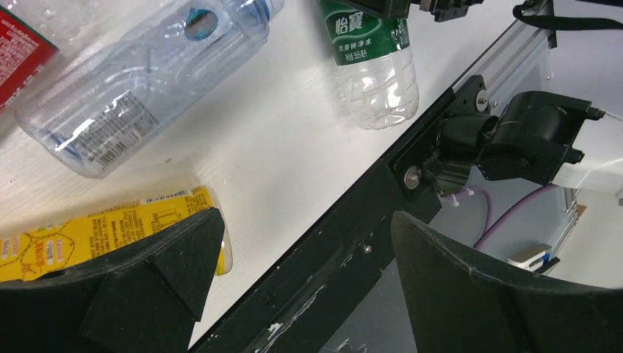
Input: What distance is the yellow-label bottle near (x=89, y=232) from the robot's fingertips (cm)? Answer in JSON.
Output: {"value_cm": 13.4}
